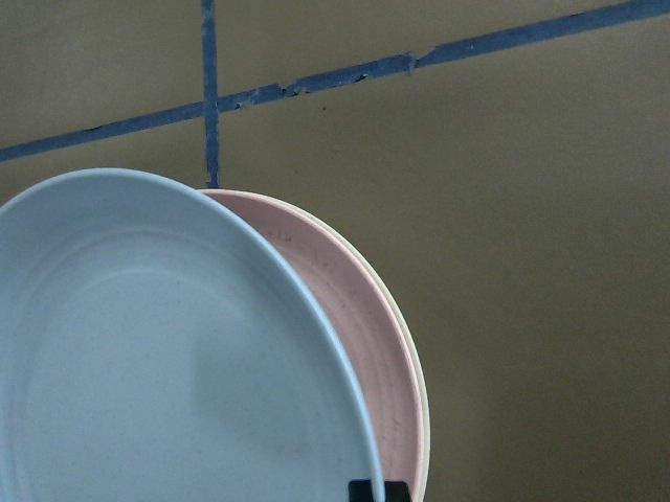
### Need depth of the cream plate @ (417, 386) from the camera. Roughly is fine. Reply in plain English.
In this image, the depth of the cream plate @ (417, 386) is roughly 21 cm.

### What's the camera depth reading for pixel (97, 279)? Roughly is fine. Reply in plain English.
Relative to the camera, pixel (97, 279) sits at a depth of 20 cm.

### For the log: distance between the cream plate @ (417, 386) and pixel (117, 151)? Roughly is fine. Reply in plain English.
Measured in 3D, the distance from the cream plate @ (417, 386) to pixel (117, 151) is 24 cm.

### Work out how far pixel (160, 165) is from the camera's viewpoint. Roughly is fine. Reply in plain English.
The distance from the camera to pixel (160, 165) is 31 cm.

